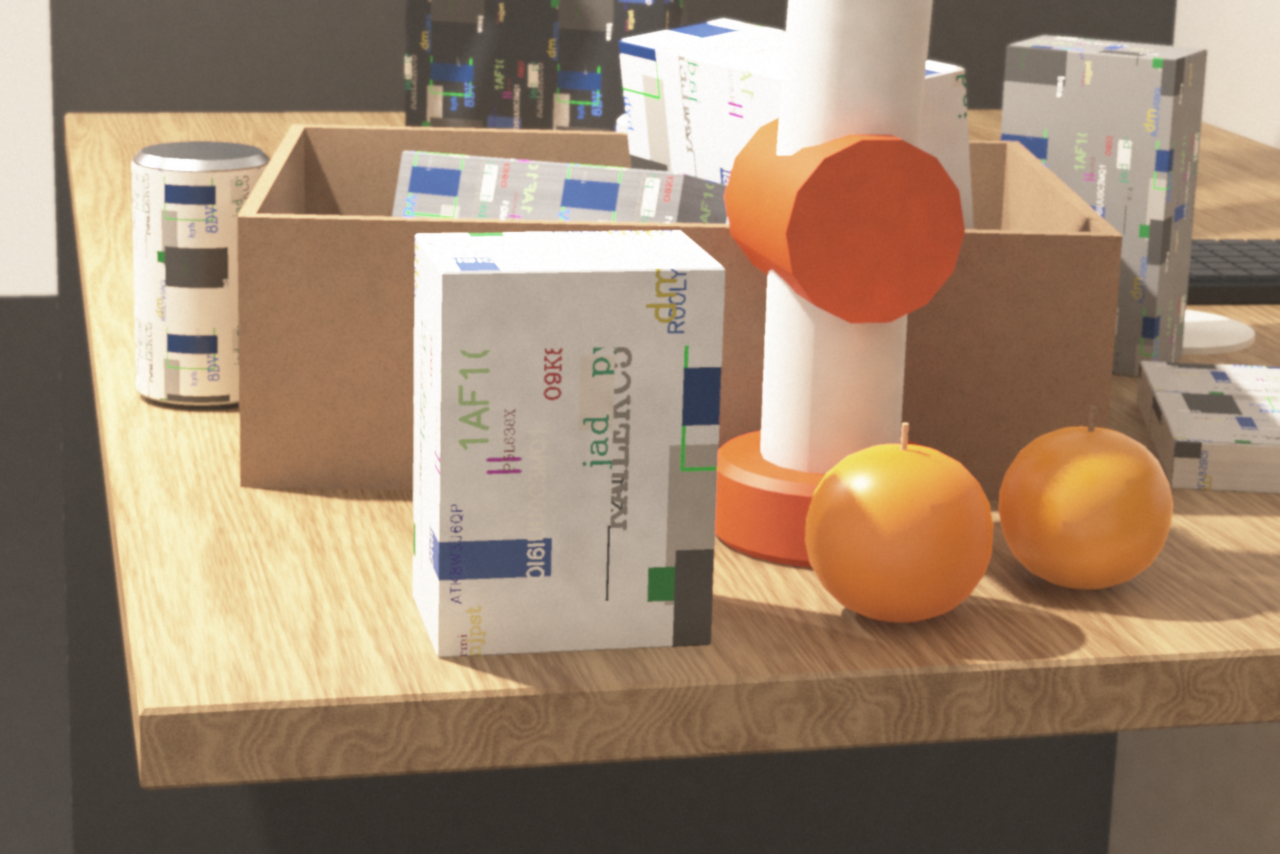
Between the box seen at <565, 440> and the surface at <869, 353>, the distance is 0.17 m.
The estimated depth of the can seen at <189, 269> from the camera is 1.26 m.
The depth of the box seen at <565, 440> is 0.95 m.
The segment joining the can seen at <189, 269> and the surface at <323, 202> has a length of 0.14 m.
The distance from the camera to the surface at <908, 461> comes out to 0.99 m.
Of the surface at <912, 430> and the surface at <323, 202>, the one in front from the camera's view is the surface at <912, 430>.
